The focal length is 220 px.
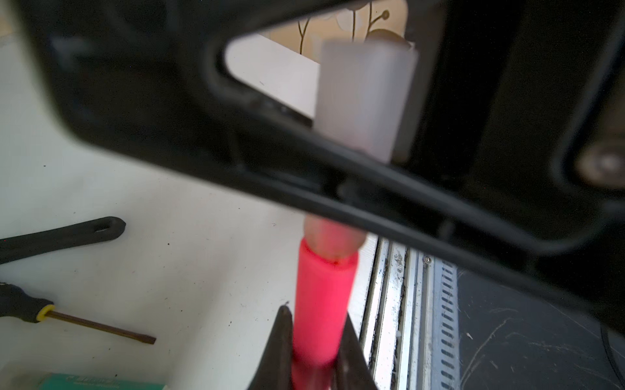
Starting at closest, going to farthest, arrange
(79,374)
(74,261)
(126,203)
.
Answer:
1. (79,374)
2. (74,261)
3. (126,203)

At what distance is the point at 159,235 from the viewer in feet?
0.881

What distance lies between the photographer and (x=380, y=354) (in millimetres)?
259

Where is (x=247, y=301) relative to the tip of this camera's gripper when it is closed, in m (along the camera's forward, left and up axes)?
(0.161, 0.075, -0.066)

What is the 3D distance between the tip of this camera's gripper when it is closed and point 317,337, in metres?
0.036

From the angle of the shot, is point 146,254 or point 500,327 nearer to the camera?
point 146,254

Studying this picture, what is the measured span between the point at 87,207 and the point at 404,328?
0.420 metres

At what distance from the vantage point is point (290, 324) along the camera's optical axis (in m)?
0.070

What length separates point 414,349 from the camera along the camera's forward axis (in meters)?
0.270

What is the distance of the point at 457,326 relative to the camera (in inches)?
11.68

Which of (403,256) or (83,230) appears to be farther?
(403,256)

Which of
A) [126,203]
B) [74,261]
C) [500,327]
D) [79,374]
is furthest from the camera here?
[500,327]

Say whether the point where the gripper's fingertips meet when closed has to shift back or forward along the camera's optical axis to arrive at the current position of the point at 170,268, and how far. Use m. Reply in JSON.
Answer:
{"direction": "forward", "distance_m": 0.159}

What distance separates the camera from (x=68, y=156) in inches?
11.45

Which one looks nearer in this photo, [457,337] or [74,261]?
[74,261]

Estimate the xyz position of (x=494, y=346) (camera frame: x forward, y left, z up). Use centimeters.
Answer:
(29.5, -24.7, -19.2)

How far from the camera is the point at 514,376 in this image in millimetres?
281

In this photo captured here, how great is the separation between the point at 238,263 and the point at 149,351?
110 millimetres

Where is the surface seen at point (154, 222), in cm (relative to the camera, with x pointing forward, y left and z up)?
(27.4, 19.9, -3.3)

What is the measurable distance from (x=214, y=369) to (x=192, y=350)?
0.029 m

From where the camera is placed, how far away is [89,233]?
23.7 centimetres

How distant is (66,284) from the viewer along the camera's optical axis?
22.5 centimetres

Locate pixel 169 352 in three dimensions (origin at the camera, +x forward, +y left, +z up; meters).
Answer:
(0.217, 0.143, -0.147)

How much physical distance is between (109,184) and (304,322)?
1.145ft

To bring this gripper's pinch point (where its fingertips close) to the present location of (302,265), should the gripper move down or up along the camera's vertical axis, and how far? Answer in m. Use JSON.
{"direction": "up", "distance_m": 0.033}

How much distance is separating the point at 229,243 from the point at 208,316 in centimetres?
7.9
